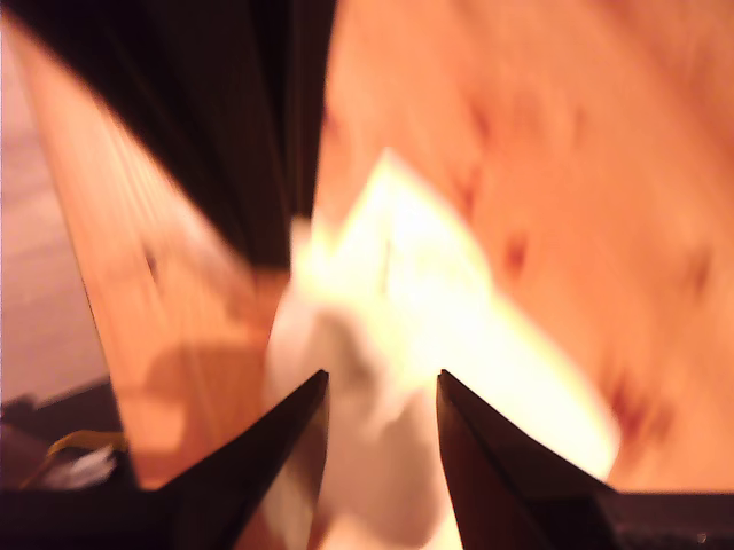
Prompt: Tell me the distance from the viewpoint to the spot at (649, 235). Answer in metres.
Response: 0.432 meters

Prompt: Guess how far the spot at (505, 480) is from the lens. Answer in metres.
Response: 0.082 meters

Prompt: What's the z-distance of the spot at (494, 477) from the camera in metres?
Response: 0.086 meters

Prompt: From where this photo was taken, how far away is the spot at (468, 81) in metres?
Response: 0.470 meters

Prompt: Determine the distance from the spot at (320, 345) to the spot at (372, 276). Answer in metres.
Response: 0.065 meters

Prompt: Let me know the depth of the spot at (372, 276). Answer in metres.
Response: 0.388 meters

